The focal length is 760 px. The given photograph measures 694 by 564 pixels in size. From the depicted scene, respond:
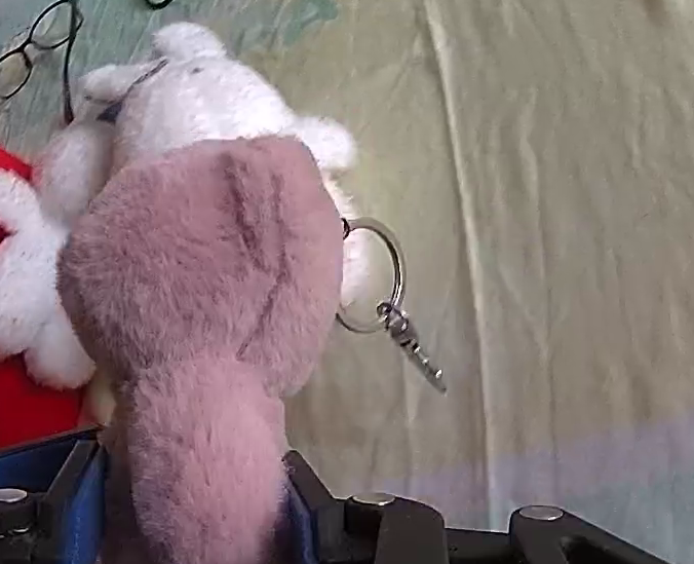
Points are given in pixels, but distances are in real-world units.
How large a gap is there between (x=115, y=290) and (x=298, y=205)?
3.6 centimetres

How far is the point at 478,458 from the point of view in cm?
21.6

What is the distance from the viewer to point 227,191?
13.5cm

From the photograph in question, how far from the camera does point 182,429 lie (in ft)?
0.39

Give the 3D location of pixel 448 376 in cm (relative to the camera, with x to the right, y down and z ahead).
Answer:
(3.2, 2.9, 23.6)

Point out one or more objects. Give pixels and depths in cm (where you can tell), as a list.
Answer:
- key ring [378,265]
- bear [208,307]: 13.3 cm

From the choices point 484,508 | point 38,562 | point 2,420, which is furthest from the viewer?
point 2,420

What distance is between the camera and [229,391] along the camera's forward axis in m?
0.12

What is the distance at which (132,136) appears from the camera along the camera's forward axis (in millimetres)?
276

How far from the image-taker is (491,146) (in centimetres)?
26.4

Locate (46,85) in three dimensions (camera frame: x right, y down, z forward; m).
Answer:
(-0.238, -0.161, 0.572)

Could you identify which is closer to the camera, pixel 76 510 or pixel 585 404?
pixel 76 510

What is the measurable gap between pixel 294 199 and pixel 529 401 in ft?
0.36

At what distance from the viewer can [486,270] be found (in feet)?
0.80

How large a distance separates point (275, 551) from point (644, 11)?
0.22 m

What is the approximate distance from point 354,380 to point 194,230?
13.4 cm

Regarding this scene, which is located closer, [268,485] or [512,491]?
[268,485]

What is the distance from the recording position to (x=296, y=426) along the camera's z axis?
0.26 m
